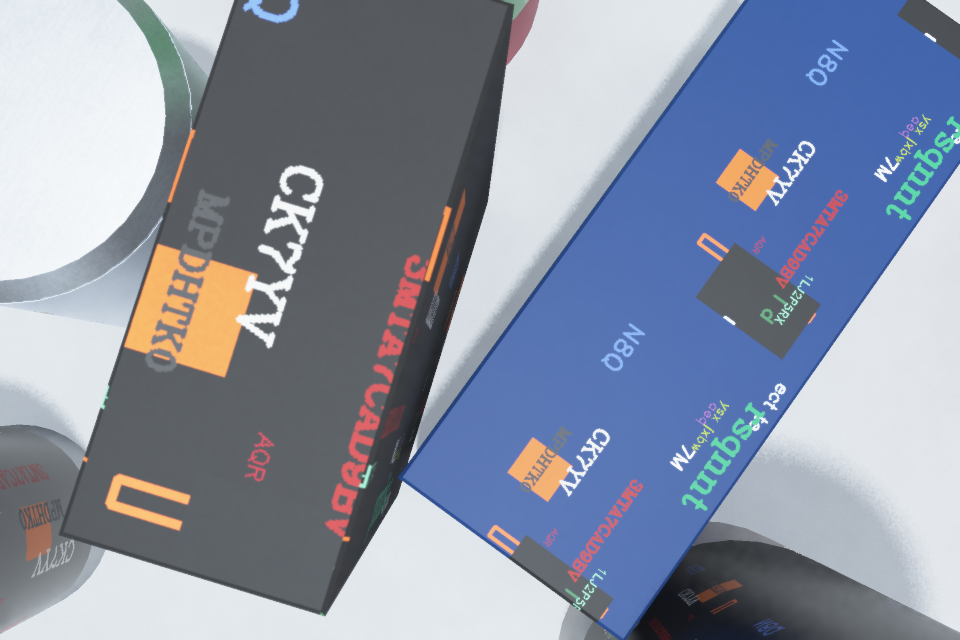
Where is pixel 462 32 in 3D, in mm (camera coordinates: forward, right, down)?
(152, -3, -42)

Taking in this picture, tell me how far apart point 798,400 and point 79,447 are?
0.217m

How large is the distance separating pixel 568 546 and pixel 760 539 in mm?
84

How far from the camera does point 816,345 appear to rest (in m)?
0.227

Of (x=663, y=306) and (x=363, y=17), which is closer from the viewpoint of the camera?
(x=363, y=17)

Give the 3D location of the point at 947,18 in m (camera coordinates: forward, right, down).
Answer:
(0.232, 0.105, -0.067)

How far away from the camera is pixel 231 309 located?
0.488 feet

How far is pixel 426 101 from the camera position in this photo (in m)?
0.151

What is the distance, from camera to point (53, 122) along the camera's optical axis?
0.207 meters

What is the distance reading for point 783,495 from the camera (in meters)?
0.314

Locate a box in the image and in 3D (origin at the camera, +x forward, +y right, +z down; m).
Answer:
(298, 293), at (0.149, -0.026, -0.004)

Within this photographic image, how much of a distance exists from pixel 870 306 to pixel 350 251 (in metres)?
0.218

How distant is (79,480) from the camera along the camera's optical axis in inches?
5.78

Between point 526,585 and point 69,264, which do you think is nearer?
point 69,264

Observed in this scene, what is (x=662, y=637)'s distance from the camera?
216 millimetres

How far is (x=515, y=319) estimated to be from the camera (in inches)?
8.90

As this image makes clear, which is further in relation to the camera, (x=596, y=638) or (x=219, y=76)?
(x=596, y=638)

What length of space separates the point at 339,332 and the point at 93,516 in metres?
0.043
